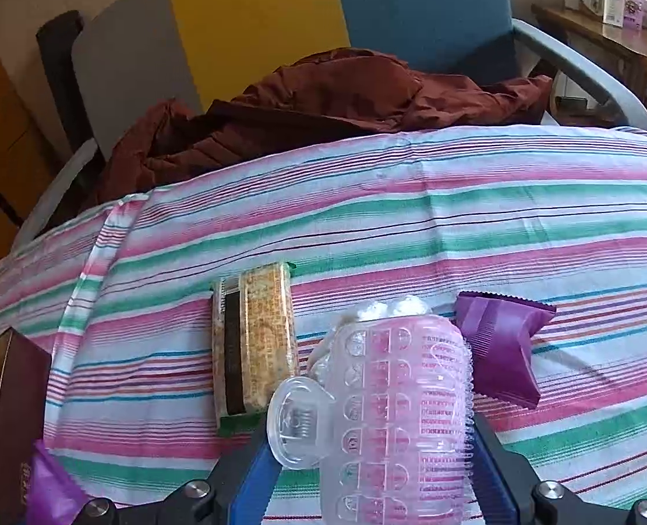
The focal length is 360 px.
- Which of the spot at (359,411) and the spot at (328,130) is at the greater distance from the camera?
- the spot at (328,130)
- Compute the depth of the spot at (410,296) in camera coordinates. No need to be exact.
- approx. 0.20m
- I need to know which of the spot at (254,148) and the spot at (638,162) is farther from the camera.
- the spot at (254,148)
- Tell me the distance from the viewpoint to the spot at (403,198). No need to be exact.
- approx. 0.26m
- Estimate the camera's range to the spot at (269,106). No need to be exact.
- approx. 0.43m
- Give me the direct distance from the spot at (410,296) to the spot at (328,130). No need to be exact.
- approx. 0.25m
